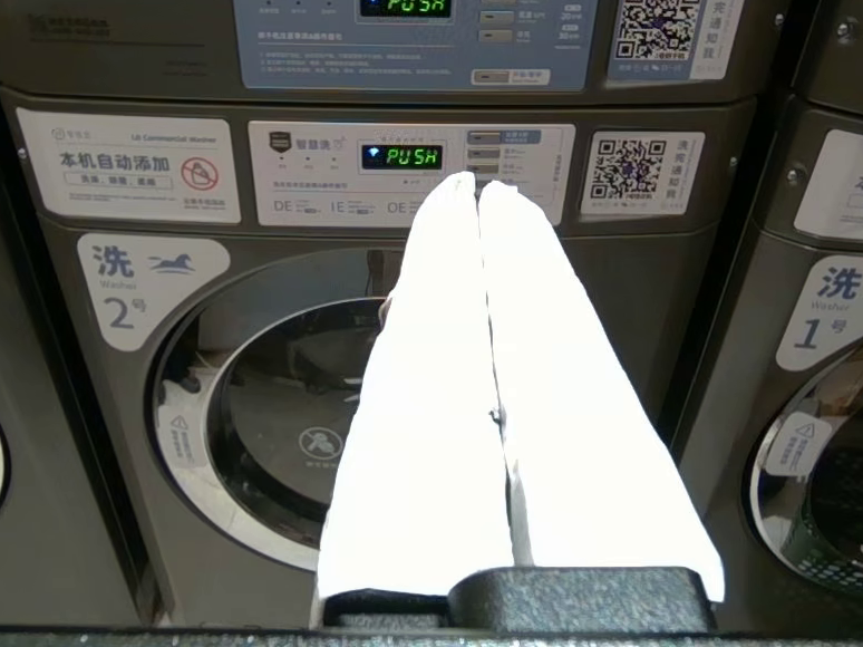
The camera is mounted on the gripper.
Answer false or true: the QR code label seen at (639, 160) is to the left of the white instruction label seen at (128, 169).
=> False
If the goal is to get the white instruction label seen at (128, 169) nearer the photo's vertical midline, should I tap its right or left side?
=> Left
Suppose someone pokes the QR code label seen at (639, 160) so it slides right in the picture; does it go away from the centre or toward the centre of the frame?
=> Away from the centre
